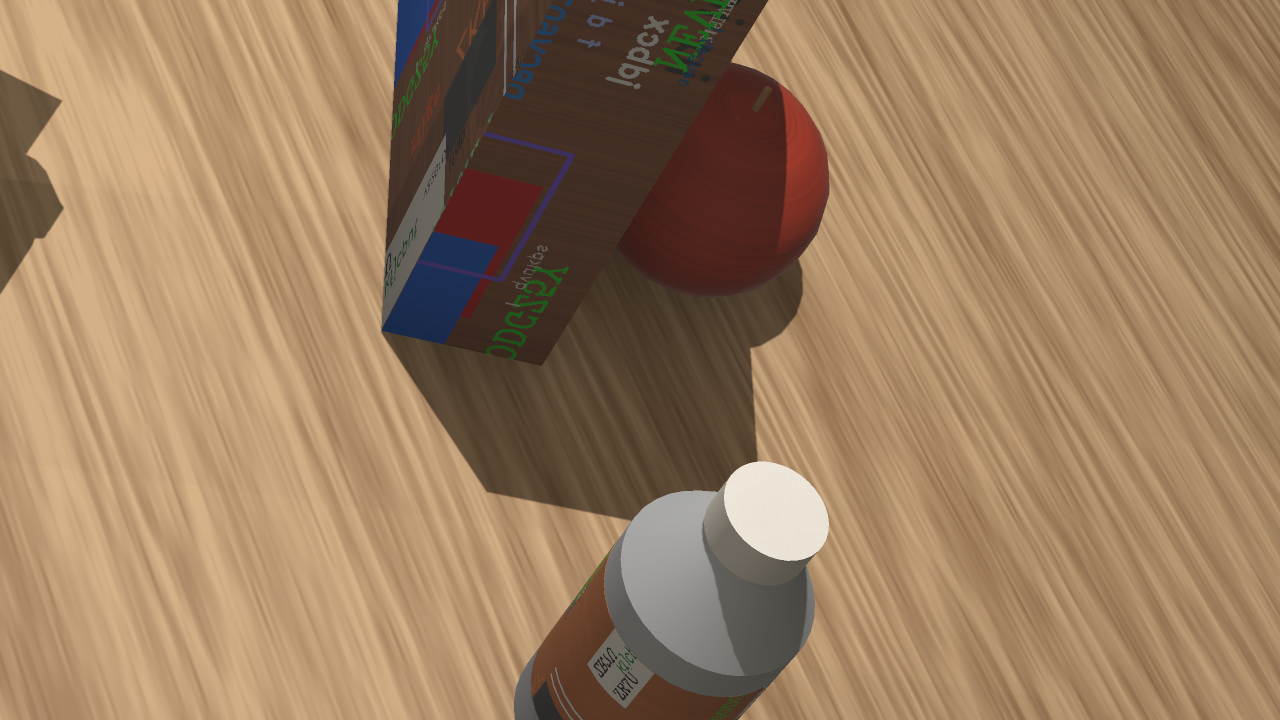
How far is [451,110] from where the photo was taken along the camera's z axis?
0.730 m

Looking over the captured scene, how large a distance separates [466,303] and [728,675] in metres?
0.175

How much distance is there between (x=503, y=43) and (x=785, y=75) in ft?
0.787

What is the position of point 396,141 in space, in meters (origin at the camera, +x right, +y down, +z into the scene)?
(-0.082, -0.073, 0.798)

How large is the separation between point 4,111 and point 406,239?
134 millimetres

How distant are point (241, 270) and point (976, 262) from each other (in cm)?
28.5

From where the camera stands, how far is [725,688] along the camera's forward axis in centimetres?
63.5

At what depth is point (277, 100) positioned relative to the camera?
0.799 meters

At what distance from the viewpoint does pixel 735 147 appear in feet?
2.511

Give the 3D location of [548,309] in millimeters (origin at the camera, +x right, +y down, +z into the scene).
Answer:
(-29, -16, 752)

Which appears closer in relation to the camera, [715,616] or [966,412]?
[715,616]

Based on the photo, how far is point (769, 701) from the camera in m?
0.735

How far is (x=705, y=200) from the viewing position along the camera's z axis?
2.507 ft

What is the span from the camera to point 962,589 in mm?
792

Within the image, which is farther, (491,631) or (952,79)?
(952,79)

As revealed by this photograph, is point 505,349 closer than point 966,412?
Yes

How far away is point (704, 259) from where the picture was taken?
774mm

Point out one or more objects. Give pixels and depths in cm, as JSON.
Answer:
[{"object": "bottle", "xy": [687, 607], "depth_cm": 62.3}]
